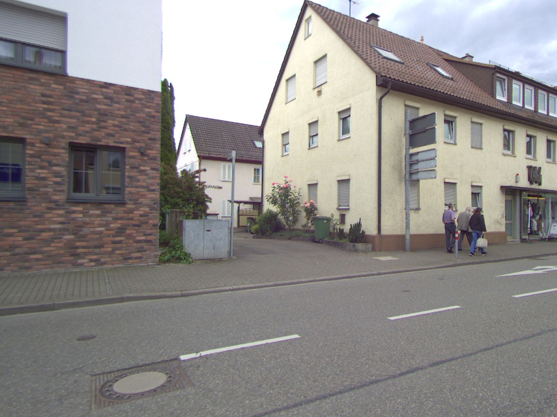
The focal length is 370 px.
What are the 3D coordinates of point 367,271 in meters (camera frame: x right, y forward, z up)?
(2.28, 9.25, -1.55)

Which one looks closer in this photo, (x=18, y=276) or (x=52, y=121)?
(x=18, y=276)

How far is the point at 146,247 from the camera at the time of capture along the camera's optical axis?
364 inches

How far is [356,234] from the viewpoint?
42.7 feet

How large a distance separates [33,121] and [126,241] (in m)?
3.11

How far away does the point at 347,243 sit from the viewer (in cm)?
1291

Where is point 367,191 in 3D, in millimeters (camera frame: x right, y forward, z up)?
(3244, 13111, 611)

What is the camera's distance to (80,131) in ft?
28.4

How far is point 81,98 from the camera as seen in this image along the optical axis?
8.68m

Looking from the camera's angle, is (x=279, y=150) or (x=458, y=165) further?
(x=279, y=150)

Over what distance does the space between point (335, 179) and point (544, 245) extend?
930 cm

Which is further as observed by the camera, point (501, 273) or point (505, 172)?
point (505, 172)

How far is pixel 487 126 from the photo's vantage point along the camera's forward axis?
16234mm

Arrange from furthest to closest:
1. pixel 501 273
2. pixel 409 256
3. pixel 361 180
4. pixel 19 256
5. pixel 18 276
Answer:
1. pixel 361 180
2. pixel 409 256
3. pixel 501 273
4. pixel 19 256
5. pixel 18 276

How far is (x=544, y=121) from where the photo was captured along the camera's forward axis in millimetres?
17667

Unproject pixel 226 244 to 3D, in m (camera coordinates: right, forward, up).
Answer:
(-1.44, 10.45, -0.98)

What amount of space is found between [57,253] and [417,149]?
1110 cm

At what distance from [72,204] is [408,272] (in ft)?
26.3

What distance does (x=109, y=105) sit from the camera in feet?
29.2

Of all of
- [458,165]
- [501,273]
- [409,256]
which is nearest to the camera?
[501,273]

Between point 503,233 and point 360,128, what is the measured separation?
9075 mm

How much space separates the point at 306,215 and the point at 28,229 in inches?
411

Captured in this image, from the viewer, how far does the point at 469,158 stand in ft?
51.1
